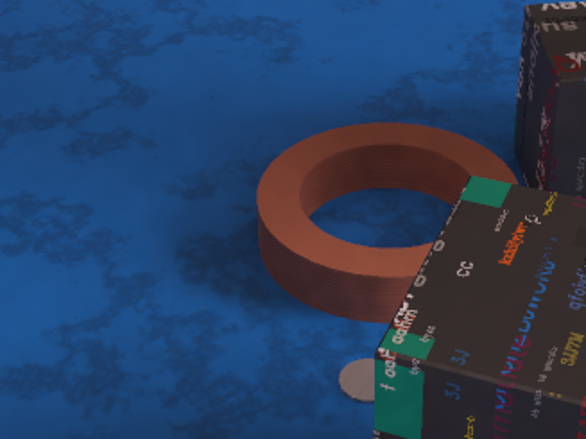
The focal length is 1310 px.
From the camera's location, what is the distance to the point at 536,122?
22.22 inches

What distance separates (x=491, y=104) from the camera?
65.1 cm

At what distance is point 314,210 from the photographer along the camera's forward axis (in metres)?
0.583

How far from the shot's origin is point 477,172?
56.2cm

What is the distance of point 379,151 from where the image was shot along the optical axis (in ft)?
1.918

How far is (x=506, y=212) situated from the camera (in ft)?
1.161

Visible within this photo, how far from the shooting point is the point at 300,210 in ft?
1.783

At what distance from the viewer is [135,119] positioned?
0.650 meters
